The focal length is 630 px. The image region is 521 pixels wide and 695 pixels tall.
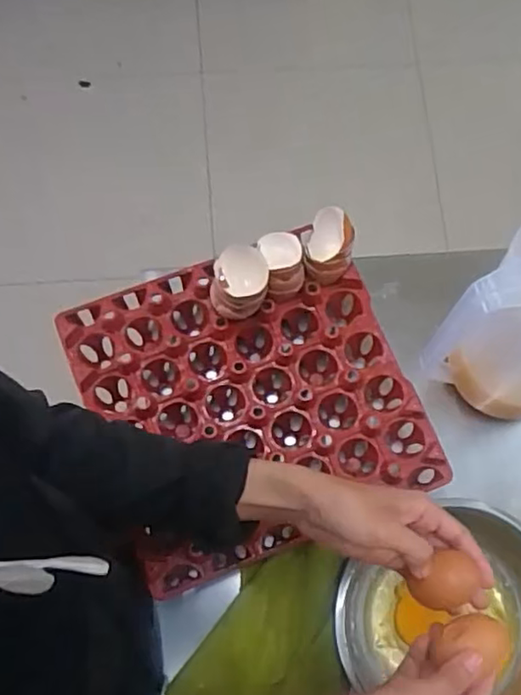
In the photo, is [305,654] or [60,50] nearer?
[305,654]

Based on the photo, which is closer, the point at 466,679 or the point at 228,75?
the point at 466,679

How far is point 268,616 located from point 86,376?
0.280 meters

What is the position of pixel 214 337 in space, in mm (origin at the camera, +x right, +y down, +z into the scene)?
(-43, -6, 613)

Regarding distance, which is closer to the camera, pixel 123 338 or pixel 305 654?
pixel 305 654

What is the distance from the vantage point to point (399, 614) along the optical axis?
1.771 feet

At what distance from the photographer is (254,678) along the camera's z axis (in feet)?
1.664

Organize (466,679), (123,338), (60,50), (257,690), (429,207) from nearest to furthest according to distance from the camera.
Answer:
1. (466,679)
2. (257,690)
3. (123,338)
4. (60,50)
5. (429,207)

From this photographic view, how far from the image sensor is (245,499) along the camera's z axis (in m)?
0.435

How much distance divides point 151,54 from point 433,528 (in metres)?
1.653

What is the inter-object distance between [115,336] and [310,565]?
0.282 metres

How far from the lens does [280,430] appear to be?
0.607 meters

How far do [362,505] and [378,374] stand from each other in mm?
192

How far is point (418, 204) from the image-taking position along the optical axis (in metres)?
2.110

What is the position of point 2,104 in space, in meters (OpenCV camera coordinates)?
(-0.647, -0.591, 1.734)

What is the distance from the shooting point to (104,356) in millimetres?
621

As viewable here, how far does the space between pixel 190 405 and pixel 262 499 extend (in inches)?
6.82

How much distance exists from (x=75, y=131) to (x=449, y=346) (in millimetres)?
1550

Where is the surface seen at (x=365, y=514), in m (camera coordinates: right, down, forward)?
(0.072, 0.115, 0.415)

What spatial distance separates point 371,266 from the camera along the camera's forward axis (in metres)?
0.689

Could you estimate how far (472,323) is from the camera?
1.548 ft

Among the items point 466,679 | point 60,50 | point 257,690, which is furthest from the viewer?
point 60,50

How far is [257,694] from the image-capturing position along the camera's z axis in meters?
0.501
